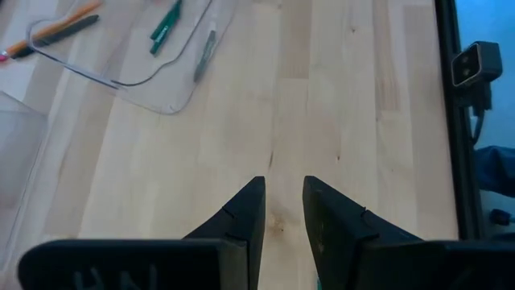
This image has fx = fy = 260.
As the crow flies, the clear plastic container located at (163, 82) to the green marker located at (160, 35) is 7.7 centimeters.
